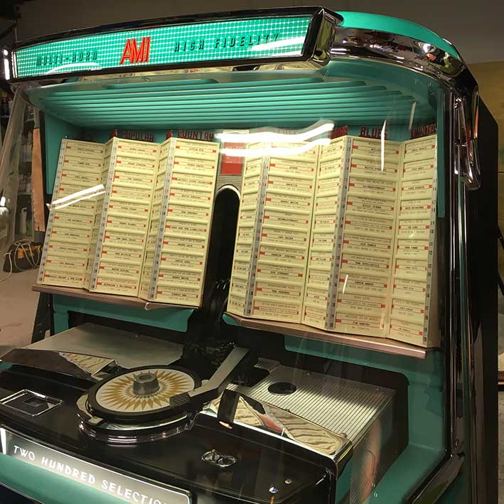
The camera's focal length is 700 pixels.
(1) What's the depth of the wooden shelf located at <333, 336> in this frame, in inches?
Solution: It's 47.5 in away.
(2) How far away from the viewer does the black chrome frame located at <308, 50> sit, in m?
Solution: It's roughly 1.077 m from the lens.
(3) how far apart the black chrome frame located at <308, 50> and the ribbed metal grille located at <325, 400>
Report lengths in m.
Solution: Close to 0.571 m.
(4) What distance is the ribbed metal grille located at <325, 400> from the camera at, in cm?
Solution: It's 118.2 cm away.
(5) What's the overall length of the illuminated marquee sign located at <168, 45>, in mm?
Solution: It's 503 mm long.
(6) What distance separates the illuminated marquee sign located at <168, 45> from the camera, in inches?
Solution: Depth: 45.9 in.
